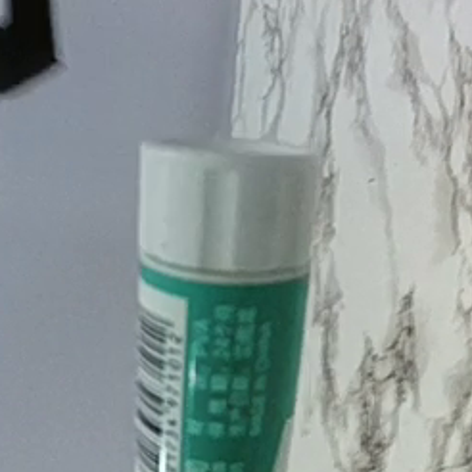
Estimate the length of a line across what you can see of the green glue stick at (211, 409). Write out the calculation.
Actual size ≈ 1.7 cm
Endpoints: (136, 407), (292, 412)
Apparent size = sqrt((292 - 136)^2 + (412 - 407)^2) = 156 px
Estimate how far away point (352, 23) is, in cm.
44.8
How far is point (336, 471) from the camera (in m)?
0.429
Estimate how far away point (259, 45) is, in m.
0.606
